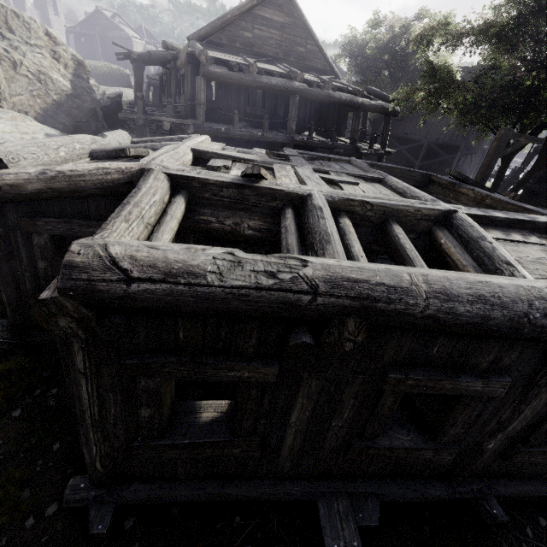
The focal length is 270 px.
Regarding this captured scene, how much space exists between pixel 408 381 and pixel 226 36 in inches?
656

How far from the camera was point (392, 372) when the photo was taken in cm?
260

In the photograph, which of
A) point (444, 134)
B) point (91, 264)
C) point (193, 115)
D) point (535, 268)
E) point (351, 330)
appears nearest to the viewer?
point (91, 264)

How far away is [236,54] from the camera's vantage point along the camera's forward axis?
526 inches

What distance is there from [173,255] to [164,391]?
1390 mm

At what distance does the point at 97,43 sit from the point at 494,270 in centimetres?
6290

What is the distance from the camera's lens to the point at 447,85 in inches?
539

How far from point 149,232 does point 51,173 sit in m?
1.94

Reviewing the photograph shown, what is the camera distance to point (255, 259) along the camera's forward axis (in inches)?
89.9

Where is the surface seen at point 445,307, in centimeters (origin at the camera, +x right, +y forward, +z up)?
(142, 225, -28)

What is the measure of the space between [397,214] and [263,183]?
206 centimetres

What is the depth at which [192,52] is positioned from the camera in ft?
37.5

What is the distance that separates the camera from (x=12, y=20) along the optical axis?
12.8 meters

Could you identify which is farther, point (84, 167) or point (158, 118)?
point (158, 118)

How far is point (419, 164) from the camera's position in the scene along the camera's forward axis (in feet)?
90.5

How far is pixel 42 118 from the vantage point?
46.0 feet

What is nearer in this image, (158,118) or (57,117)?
(158,118)

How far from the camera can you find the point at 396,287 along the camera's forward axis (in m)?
2.19

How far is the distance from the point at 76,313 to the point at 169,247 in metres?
0.83

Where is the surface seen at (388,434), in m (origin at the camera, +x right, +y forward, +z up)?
(1.37, 3.25, -1.91)

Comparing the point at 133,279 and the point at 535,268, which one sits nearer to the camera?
the point at 133,279

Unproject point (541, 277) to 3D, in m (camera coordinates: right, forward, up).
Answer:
(3.32, 3.38, -0.05)

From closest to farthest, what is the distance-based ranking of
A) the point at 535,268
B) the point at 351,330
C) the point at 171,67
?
1. the point at 351,330
2. the point at 535,268
3. the point at 171,67
